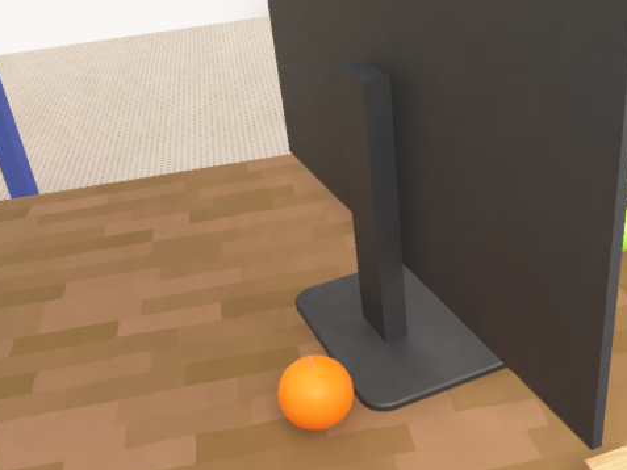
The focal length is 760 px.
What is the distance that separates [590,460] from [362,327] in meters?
0.285

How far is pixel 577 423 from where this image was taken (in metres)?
0.502

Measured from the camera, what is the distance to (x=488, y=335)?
59.2 centimetres

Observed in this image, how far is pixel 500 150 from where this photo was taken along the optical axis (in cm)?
50.0

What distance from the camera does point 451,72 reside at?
1.749 ft

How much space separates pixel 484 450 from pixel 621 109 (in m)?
0.350

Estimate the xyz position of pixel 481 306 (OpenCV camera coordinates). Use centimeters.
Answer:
(13.2, 5.6, 58.9)

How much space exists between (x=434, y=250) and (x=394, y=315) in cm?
12.2

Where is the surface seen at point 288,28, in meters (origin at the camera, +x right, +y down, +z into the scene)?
(-0.028, -0.230, 0.852)

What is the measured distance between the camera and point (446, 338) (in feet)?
2.462

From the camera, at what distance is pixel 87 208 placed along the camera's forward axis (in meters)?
1.134

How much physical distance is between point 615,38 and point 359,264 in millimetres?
425

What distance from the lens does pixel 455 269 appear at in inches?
24.26

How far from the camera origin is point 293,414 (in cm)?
64.9
